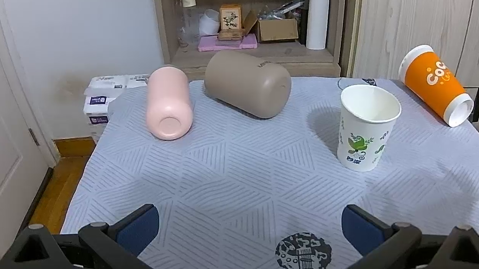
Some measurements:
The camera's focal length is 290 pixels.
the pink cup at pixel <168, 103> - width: 56 mm
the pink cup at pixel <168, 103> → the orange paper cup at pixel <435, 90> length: 400 mm
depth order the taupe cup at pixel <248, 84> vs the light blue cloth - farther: the taupe cup
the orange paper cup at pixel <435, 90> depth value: 380 mm
